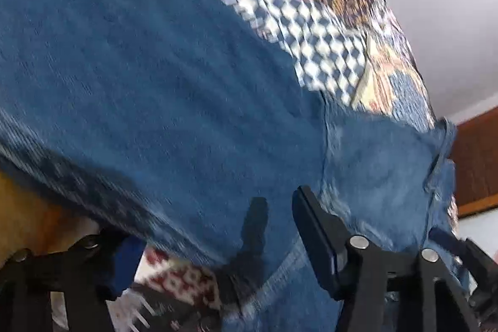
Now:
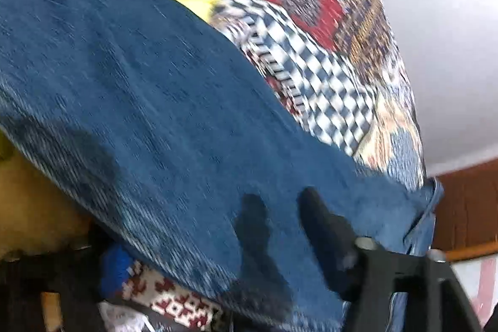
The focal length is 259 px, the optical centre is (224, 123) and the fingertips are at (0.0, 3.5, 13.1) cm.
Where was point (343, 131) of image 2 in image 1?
[336, 77]
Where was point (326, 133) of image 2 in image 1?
[317, 80]
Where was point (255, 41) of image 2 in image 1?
out of view
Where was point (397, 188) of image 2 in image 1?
[406, 130]
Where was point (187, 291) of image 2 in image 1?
[184, 262]
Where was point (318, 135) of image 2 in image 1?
[309, 83]
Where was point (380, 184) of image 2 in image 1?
[387, 127]
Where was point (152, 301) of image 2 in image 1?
[146, 277]
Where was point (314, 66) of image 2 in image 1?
[290, 13]
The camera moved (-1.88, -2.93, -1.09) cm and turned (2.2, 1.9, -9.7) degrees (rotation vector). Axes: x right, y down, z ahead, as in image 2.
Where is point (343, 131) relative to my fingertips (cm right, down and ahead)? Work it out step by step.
Match in image 1: (336, 77)
Lens distortion: too large to triangulate
Depth by eye ≈ 28.0 cm
Right of the camera ≈ 14.0 cm
Down from the camera ≈ 1.0 cm
Offset = (right, down, depth) − fingertips = (14.0, 1.0, 28.0) − (0.0, 3.5, 13.1) = (14.0, -2.5, 14.9) cm
Would closing now pinch that exact spot? no
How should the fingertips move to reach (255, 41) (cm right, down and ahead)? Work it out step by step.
Match in image 1: out of view, so can't triangulate
Depth by eye ≈ 20.4 cm
Right of the camera ≈ 2.6 cm
Down from the camera ≈ -6.7 cm
Offset = (right, down, depth) − fingertips = (2.6, -6.7, 20.4) − (0.0, 3.5, 13.1) = (2.6, -10.2, 7.3) cm
Would closing now pinch that exact spot? no
